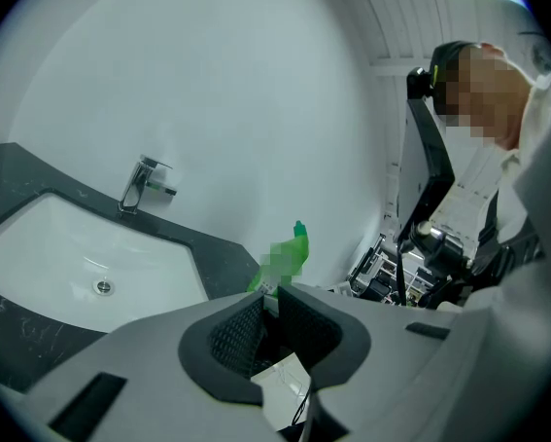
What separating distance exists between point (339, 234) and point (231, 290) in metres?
1.500

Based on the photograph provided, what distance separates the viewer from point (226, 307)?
77 millimetres

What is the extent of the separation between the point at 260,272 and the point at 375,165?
2020 mm

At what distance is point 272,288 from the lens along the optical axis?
0.337m

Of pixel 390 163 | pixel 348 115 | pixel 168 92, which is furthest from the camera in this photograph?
pixel 390 163

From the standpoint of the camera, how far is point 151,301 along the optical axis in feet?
0.604

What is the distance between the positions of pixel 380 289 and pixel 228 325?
384.5 centimetres

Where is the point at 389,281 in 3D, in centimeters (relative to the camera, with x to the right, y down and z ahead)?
(288.8, 156.5, 309.9)

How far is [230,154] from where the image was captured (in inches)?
19.69

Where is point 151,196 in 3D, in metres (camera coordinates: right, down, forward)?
(-0.398, -0.076, 0.378)

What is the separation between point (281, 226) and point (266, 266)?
1.677 feet

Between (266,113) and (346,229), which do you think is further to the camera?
(346,229)

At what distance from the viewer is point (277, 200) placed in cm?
75.1

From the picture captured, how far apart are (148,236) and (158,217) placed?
0.394 ft

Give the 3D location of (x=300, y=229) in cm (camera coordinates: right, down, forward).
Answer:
(6.2, 2.0, 35.6)

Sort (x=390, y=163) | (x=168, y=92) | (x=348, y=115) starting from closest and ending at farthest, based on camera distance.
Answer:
(x=168, y=92) < (x=348, y=115) < (x=390, y=163)

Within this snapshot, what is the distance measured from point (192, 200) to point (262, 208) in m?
0.331

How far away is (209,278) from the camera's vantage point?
32.5 cm

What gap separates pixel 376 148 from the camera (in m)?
1.451

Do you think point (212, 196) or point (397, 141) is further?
point (397, 141)

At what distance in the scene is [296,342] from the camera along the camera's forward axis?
0.270 feet

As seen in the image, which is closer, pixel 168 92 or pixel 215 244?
pixel 168 92

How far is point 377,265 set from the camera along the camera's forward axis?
3.131m
